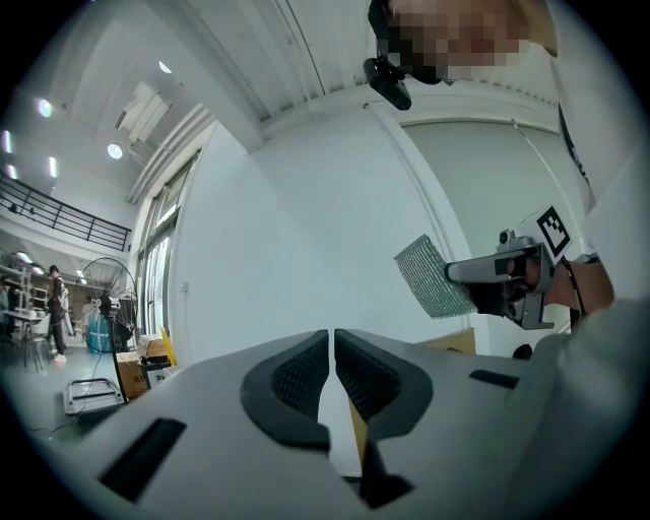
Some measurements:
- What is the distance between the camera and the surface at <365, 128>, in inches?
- 36.6 in or so.
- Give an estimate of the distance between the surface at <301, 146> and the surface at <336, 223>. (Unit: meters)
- Roughly 0.770 m in a straight line.
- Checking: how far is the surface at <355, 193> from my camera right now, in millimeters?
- That's 831 mm.
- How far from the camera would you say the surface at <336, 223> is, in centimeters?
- The surface at <336, 223> sits about 82.1 cm away.
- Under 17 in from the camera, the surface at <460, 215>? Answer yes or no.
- No
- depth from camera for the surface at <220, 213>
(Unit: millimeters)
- The camera is 1164 mm from the surface at <220, 213>.
